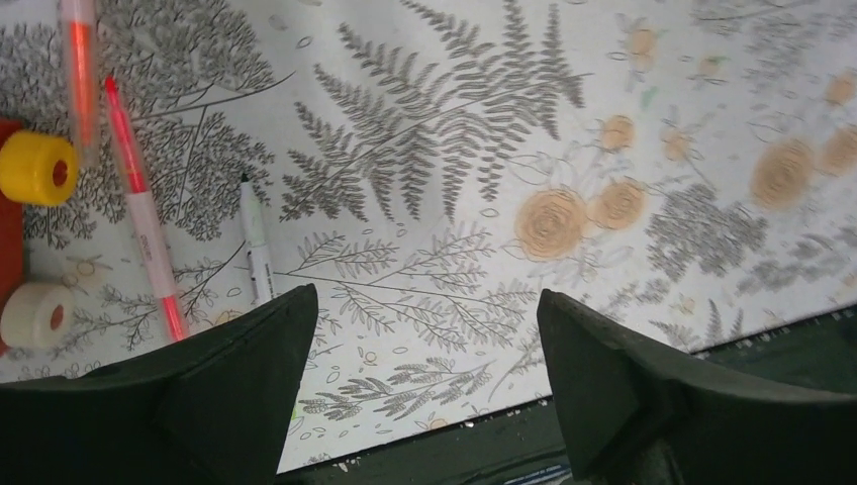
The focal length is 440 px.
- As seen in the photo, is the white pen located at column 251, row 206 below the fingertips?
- No.
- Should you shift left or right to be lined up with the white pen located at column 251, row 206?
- My answer: left.
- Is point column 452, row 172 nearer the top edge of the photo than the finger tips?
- Yes.
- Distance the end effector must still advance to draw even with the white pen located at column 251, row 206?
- About 0.055 m along the axis.
